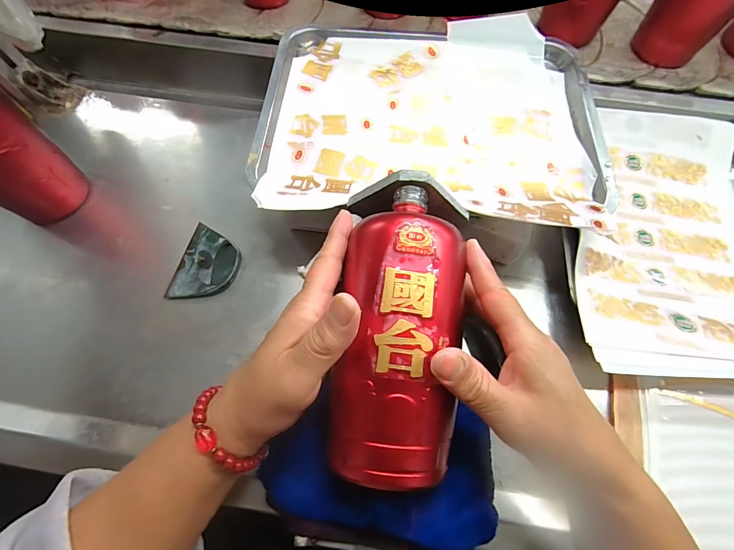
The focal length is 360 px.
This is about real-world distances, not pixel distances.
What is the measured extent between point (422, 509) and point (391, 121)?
355 millimetres

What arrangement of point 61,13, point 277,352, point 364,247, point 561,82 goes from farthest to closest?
point 61,13 → point 561,82 → point 364,247 → point 277,352

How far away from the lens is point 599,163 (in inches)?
13.67

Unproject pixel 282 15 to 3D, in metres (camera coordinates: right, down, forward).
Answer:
(-0.118, -0.363, 0.498)

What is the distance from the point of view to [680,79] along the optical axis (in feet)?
1.499

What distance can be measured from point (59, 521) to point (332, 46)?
493 mm

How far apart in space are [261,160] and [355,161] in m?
0.093

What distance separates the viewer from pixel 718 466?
0.945 ft

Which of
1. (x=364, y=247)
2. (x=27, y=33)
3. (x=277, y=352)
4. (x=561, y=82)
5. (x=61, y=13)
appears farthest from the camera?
(x=61, y=13)

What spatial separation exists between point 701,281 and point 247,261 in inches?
18.35

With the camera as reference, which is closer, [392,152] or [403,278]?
[403,278]

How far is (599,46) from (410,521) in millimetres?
601

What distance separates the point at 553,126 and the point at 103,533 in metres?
0.496

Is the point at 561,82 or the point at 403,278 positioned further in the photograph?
the point at 561,82

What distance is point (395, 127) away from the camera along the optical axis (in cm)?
38.3

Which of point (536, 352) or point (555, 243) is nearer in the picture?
point (536, 352)

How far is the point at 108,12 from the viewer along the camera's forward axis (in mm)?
481

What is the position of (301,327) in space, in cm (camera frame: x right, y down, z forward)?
(-3.8, 3.0, 20.6)

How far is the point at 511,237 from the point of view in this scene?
34.0cm

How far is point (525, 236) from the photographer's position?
0.337 metres

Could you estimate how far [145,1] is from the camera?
0.504m

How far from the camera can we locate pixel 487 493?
0.243m

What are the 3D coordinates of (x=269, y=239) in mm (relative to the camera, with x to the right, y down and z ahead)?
(-103, -37, 375)
